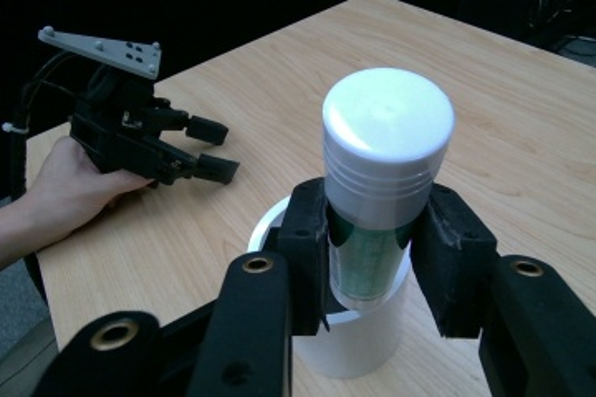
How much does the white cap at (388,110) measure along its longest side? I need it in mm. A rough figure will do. around 36 millimetres
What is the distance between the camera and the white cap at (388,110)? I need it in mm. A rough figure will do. around 73 millimetres
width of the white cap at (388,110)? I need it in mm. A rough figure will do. around 24 millimetres
